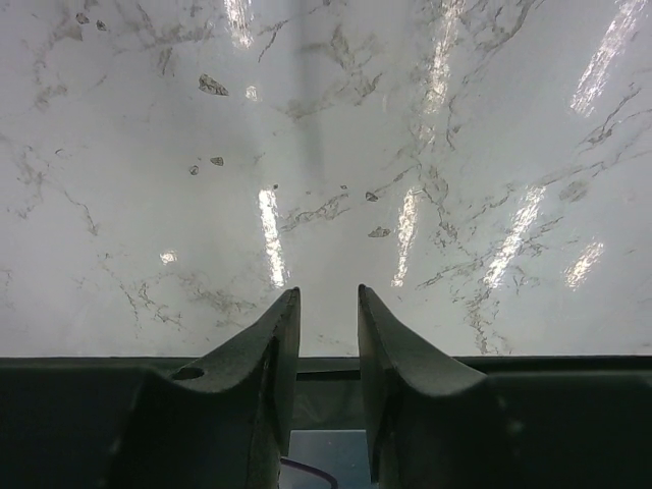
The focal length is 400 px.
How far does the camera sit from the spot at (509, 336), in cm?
28.8 centimetres
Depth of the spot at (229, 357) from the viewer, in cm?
8.4 centimetres
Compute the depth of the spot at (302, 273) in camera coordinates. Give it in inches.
9.0 inches
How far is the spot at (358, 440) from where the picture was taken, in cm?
45.2 centimetres
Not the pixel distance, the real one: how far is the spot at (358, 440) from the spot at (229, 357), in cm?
42.1 centimetres
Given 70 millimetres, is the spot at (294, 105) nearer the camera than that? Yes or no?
no
